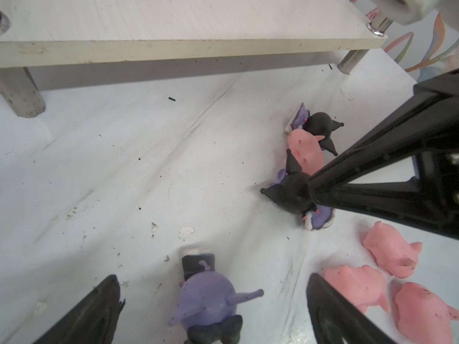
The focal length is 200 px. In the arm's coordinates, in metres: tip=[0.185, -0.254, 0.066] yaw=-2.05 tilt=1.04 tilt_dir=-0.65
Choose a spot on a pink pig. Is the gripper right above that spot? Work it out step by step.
Pink pig: pixel (426, 316)
Going straight down, the gripper lands at: (200, 291)
Error right in the image ≈ 0.184 m
Error up in the image ≈ -0.015 m
Image right, in the arm's axes = (cos(yaw), sin(yaw)) = (cos(-2.05), sin(-2.05)) = (-0.461, -0.887)
Image up, in the arm's axes = (-sin(yaw), cos(yaw)) = (0.887, -0.461)
Move = error right × image right + error up × image up = 0.184 × (-0.461, -0.887) + (-0.015) × (0.887, -0.461) = (-0.098, -0.156) m
New position = tip + move = (0.185, -0.254) + (-0.098, -0.156) = (0.087, -0.410) m
Length of the move = √((-0.098)² + (-0.156)²) = 0.184 m
Lined up (within 0.02 m)? 0.184 ≥ 0.02, so no
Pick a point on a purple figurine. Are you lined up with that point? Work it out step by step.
Purple figurine: pixel (208, 301)
Going straight down, the gripper lands at: (200, 291)
Error right in the image ≈ 0.005 m
Error up in the image ≈ -0.004 m
Image right, in the arm's axes = (cos(yaw), sin(yaw)) = (cos(-2.05), sin(-2.05)) = (-0.461, -0.887)
Image up, in the arm's axes = (-sin(yaw), cos(yaw)) = (0.887, -0.461)
Move = error right × image right + error up × image up = 0.005 × (-0.461, -0.887) + (-0.004) × (0.887, -0.461) = (-0.006, -0.003) m
New position = tip + move = (0.185, -0.254) + (-0.006, -0.003) = (0.179, -0.257) m
Length of the move = √((-0.006)² + (-0.003)²) = 0.007 m
Lined up (within 0.02 m)? 0.007 < 0.02, so yes
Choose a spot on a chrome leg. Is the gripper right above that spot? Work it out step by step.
Chrome leg: pixel (381, 22)
Going straight down, the gripper lands at: (200, 291)
Error right in the image ≈ 0.259 m
Error up in the image ≈ 0.331 m
Image right, in the arm's axes = (cos(yaw), sin(yaw)) = (cos(-2.05), sin(-2.05)) = (-0.461, -0.887)
Image up, in the arm's axes = (-sin(yaw), cos(yaw)) = (0.887, -0.461)
Move = error right × image right + error up × image up = 0.259 × (-0.461, -0.887) + 0.331 × (0.887, -0.461) = (0.174, -0.382) m
New position = tip + move = (0.185, -0.254) + (0.174, -0.382) = (0.359, -0.636) m
Length of the move = √(0.174² + (-0.382)²) = 0.420 m
Lined up (within 0.02 m)? 0.420 ≥ 0.02, so no
